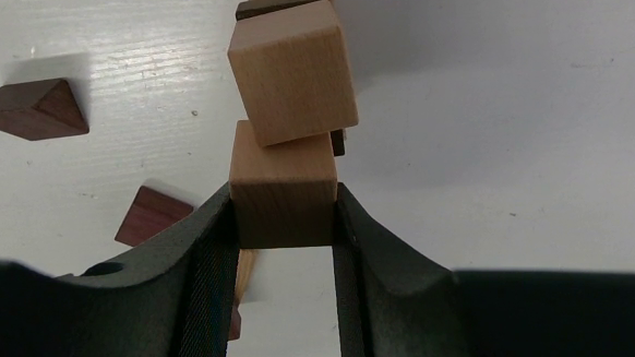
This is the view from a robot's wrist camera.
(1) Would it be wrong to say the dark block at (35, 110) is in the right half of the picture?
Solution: Yes
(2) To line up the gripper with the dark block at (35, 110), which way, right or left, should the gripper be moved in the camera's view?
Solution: Left
